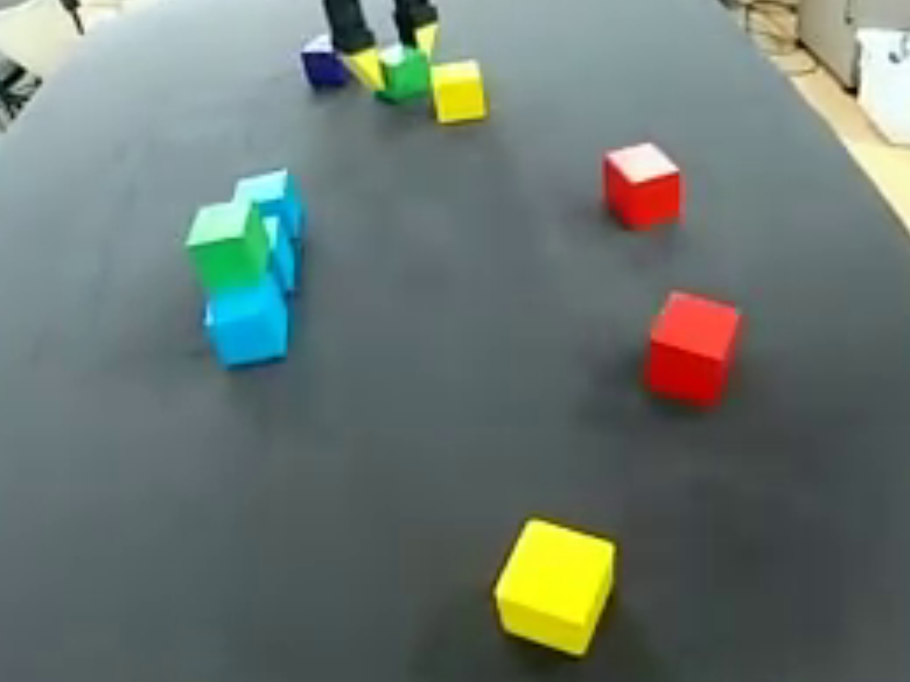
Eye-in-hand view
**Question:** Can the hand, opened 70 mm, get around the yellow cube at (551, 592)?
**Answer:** yes

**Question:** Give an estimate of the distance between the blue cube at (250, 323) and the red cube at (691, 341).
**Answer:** 193 mm

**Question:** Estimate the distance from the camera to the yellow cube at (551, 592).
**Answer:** 227 mm

